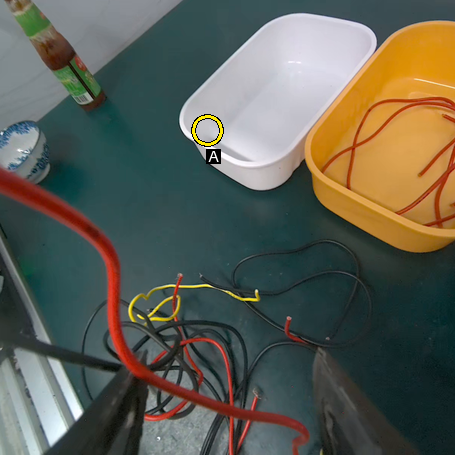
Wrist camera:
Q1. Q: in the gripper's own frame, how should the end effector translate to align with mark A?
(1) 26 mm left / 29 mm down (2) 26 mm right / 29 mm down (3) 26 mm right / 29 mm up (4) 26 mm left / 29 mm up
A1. 4

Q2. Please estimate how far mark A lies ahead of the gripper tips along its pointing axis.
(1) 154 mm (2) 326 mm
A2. 2

